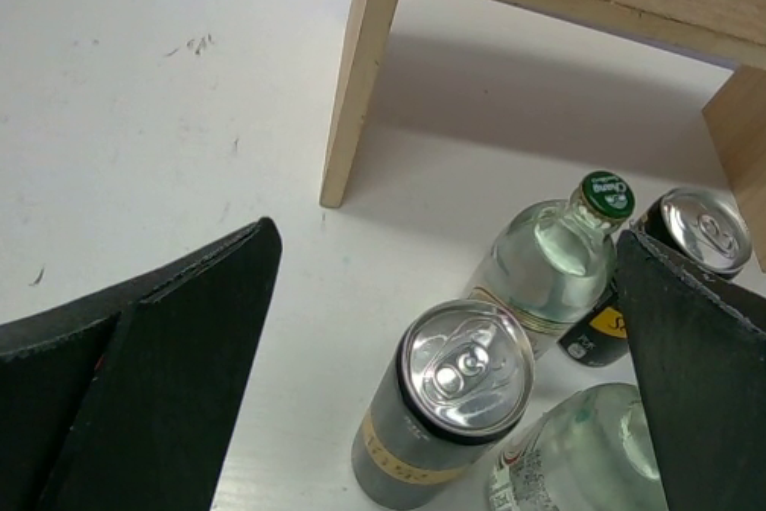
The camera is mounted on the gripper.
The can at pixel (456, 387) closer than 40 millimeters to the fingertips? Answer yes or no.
No.

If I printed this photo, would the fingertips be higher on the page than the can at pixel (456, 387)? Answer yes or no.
Yes.

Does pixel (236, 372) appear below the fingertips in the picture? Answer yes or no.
Yes.

